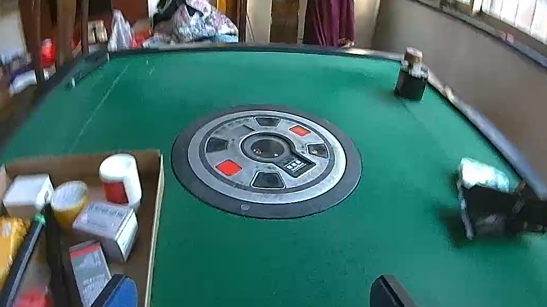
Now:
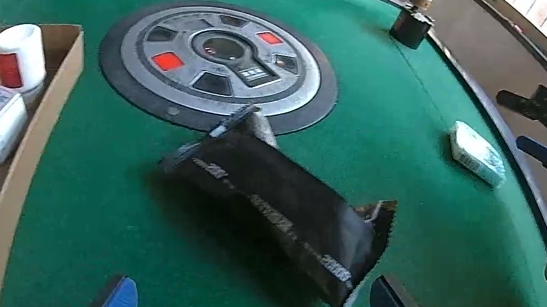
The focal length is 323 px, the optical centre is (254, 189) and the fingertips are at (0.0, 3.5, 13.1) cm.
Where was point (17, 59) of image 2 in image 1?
[123, 184]
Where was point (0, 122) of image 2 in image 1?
[124, 232]
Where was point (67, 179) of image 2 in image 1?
[178, 265]
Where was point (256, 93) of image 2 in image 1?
[301, 182]
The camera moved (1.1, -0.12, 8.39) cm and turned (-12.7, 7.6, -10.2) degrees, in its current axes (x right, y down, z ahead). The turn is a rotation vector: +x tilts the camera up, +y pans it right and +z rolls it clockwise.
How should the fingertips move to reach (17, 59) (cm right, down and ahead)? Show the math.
Same point in image 1: (123, 184)
Lens distortion: too large to triangulate
Depth ~ 14.8 cm
Right of the camera ~ -14.7 cm
Down from the camera ~ -8.1 cm
Offset = (right, down, depth) - fingertips = (-14.7, -8.1, 14.8) - (0.0, 3.5, 13.1) = (-14.7, -11.6, 1.7) cm
Is that point where the fingertips would close? no
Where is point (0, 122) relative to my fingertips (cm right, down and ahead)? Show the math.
Same point in image 1: (124, 232)
Lens distortion: too large to triangulate
Depth ~ 14.0 cm
Right of the camera ~ -14.5 cm
Down from the camera ~ -3.9 cm
Offset = (right, down, depth) - fingertips = (-14.5, -3.9, 14.0) - (0.0, 3.5, 13.1) = (-14.5, -7.4, 0.9) cm
Is that point where the fingertips would close? no
